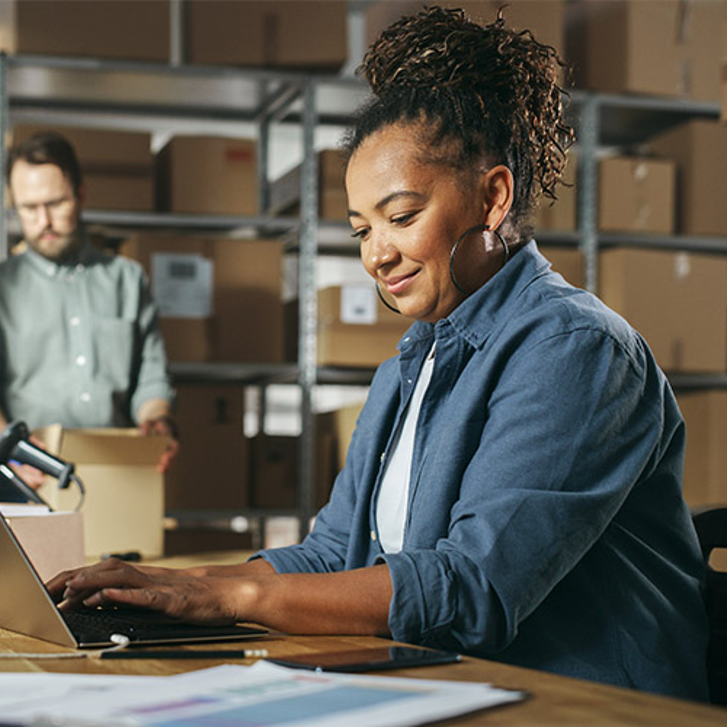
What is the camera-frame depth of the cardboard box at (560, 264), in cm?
359.2
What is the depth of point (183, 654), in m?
0.84
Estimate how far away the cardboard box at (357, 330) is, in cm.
351.4
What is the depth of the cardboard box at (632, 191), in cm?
365.8
